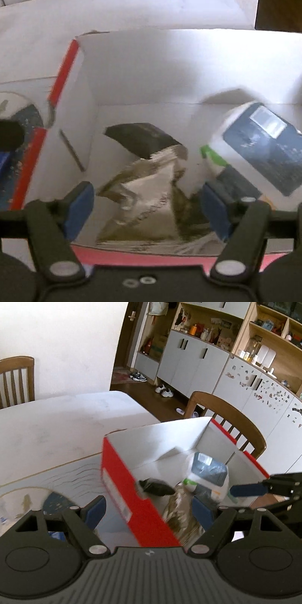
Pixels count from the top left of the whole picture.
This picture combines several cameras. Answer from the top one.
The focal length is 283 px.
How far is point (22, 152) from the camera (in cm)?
33.3
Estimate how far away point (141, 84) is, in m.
0.336
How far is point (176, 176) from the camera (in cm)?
25.6
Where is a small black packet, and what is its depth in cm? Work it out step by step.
Location: (143, 137)
Opposite edges: (132, 154), (152, 124)
Apparent size = sqrt((152 - 132)^2 + (154 - 124)^2) = 36 px
Physical size: about 3.6 cm
Distance from the camera = focal length * physical size / apparent size = 283 * 3.6 / 36 = 28.3 cm
